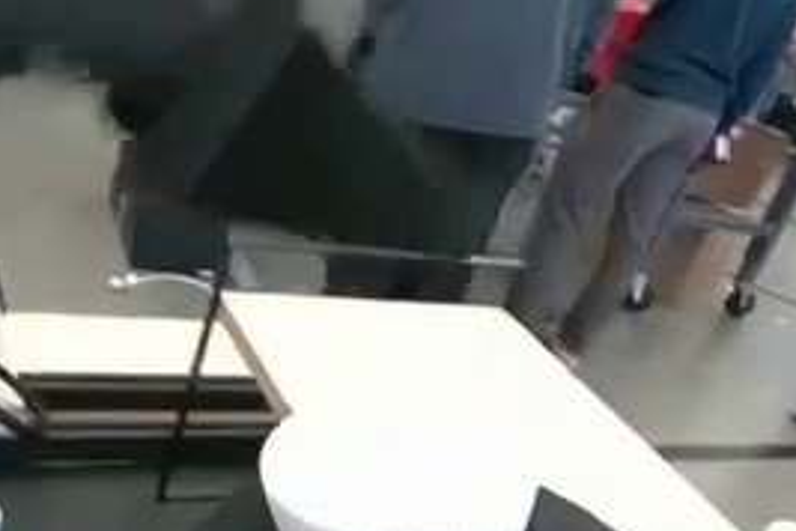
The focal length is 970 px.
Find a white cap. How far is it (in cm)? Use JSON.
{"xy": [403, 493], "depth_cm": 9.0}
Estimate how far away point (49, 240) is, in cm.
284.2
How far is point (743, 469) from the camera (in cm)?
271.3
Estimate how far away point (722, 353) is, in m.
3.420
